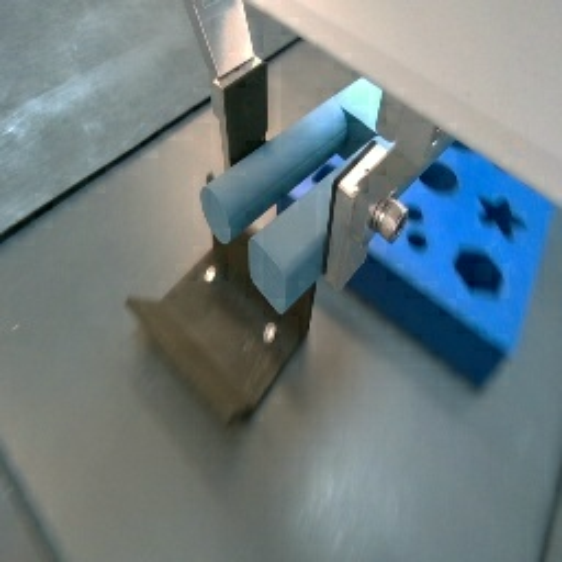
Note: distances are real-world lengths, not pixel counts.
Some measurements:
Input: Measure the spot at x=446, y=264 to the spot at x=492, y=541, straight line.
Output: approx. 16.1 centimeters
Input: Along the viewing direction, how far away is the spot at x=479, y=113?
Output: approx. 6.4 centimeters
Input: Compare the depth of the spot at x=492, y=541 and the spot at x=192, y=277. Which is farther?
Output: the spot at x=192, y=277
